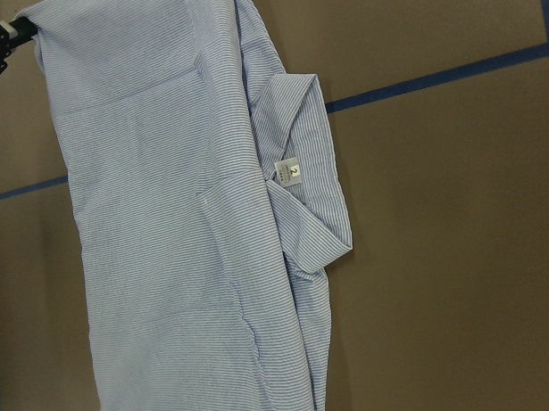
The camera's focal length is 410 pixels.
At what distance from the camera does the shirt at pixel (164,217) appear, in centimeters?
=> 46 centimeters
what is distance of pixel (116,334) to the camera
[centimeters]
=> 48 centimeters
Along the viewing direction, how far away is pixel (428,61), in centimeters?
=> 34 centimeters
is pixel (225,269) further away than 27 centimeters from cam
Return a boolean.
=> true
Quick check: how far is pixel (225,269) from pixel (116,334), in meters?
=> 0.19 meters
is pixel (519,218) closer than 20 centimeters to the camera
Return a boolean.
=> false
